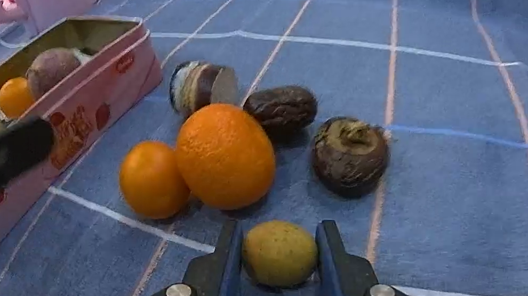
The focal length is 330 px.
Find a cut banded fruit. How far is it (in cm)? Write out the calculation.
Pixel: (201, 88)
Edges: (170, 95), (235, 75)
Size in pixels = √((235 − 170)² + (95 − 75)²) = 68 px
Real size ≈ 3.9 cm
Depth = focal length × real size / size in pixels = 330 × 3.9 / 68 = 18.9 cm
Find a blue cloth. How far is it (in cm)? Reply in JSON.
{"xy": [432, 76], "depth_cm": 20.3}
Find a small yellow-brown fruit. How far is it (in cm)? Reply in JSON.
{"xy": [278, 253], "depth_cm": 10.5}
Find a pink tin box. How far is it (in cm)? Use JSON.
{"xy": [102, 108], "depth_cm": 19.4}
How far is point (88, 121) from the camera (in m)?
0.19
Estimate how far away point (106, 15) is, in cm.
37.9
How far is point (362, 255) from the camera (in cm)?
12.5
